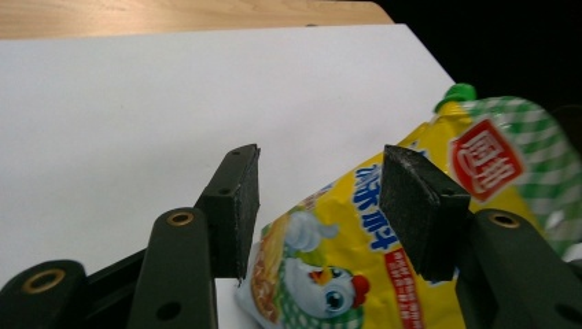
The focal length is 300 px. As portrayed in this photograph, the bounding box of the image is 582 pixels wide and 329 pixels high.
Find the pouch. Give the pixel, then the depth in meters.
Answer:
(357, 274), 0.159 meters

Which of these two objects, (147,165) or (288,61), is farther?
(288,61)

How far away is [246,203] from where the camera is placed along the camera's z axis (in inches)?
3.50

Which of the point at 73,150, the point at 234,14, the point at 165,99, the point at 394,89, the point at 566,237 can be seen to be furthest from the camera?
the point at 394,89

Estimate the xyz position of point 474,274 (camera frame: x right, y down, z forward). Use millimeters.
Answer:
(42, 25, 68)

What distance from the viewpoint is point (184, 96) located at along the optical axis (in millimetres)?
284

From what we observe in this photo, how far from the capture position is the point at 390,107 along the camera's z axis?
42.9 cm

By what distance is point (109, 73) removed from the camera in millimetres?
261

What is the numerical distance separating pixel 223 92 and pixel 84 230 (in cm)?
17.6

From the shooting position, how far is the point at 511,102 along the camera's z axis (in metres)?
0.15

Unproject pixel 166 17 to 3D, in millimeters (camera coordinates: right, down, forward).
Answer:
(-147, -175, 350)

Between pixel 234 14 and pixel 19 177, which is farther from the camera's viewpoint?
pixel 234 14

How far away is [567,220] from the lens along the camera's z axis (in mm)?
118

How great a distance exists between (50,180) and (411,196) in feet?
0.76

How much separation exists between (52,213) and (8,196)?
0.087 ft

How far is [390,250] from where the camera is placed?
152 mm

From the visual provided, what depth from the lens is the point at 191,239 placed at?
64mm

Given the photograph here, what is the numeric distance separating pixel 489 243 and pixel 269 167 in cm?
23.4
